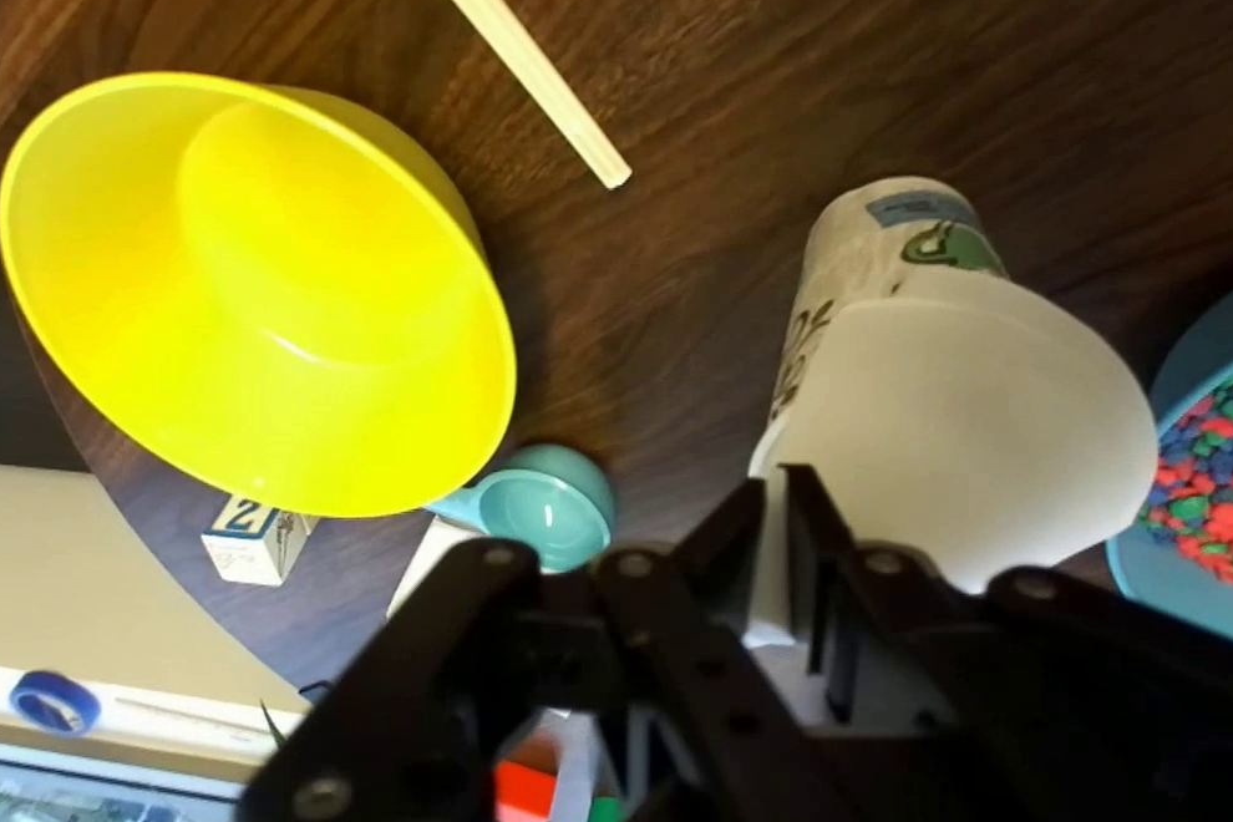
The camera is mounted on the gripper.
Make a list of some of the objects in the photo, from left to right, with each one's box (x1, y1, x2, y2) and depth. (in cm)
- blue tape roll: [9, 671, 101, 737], 106.9 cm
- teal measuring cup: [426, 443, 615, 570], 40.2 cm

